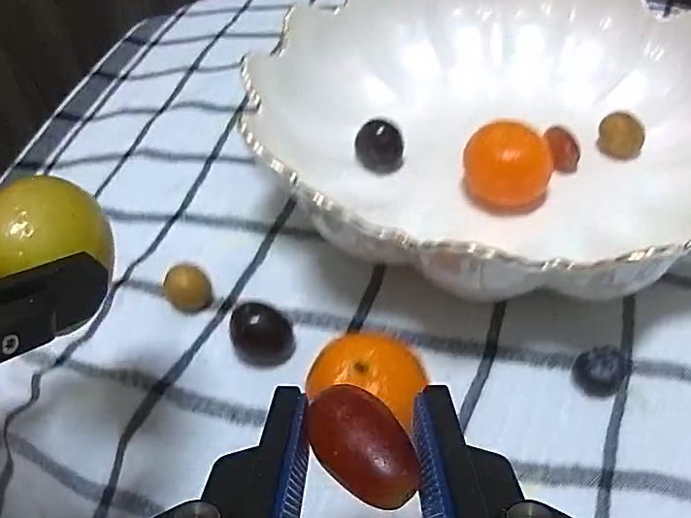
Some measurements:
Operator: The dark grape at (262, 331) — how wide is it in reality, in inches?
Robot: 1.1 inches.
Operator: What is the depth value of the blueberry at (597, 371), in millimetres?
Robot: 222 millimetres.
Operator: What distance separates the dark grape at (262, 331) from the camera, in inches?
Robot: 9.6 inches.
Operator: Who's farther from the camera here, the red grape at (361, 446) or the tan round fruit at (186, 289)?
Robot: The tan round fruit.
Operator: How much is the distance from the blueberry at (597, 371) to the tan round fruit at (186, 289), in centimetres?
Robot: 18.3 centimetres.
